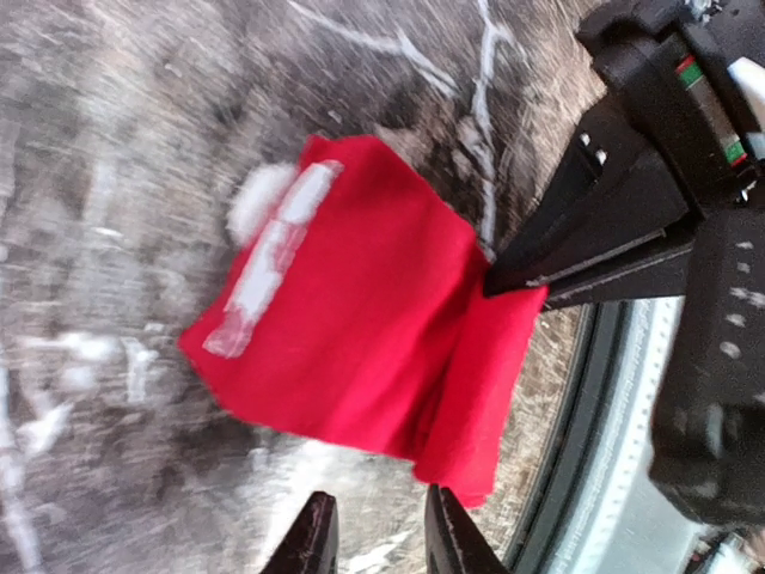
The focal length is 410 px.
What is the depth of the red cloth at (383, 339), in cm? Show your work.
Actual span: about 8.6 cm
Edge pixels: (320, 437), (462, 220)
Span in the image = sqrt((462 - 320)^2 + (437 - 220)^2) = 259 px
Distance = focal length * actual span / span in the image = 410 * 8.6 / 259 = 13.6 cm
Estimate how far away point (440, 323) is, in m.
0.139
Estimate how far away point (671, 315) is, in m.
0.243
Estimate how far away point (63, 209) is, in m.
0.088
